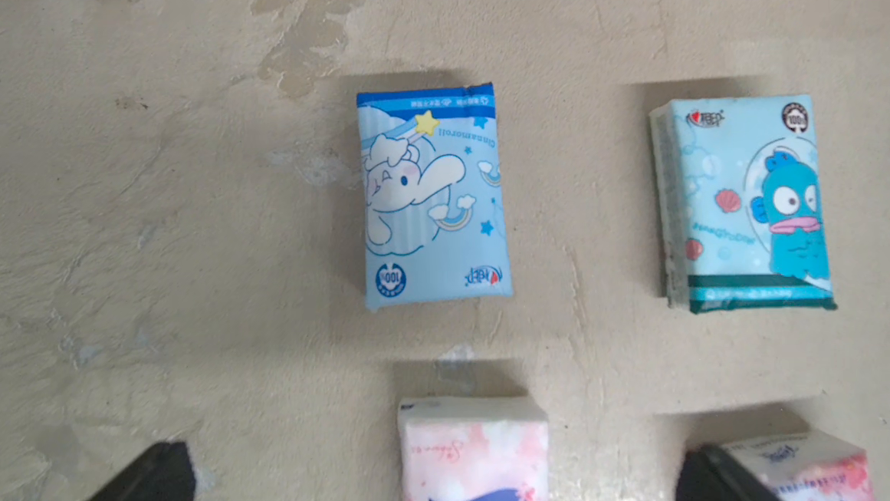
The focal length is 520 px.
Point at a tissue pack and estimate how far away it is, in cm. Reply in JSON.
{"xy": [731, 147], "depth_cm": 18.4}
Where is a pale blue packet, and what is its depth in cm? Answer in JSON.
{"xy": [429, 135], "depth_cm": 18.1}
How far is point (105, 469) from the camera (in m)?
0.19
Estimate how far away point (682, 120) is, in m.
0.19
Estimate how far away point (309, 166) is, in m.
0.21
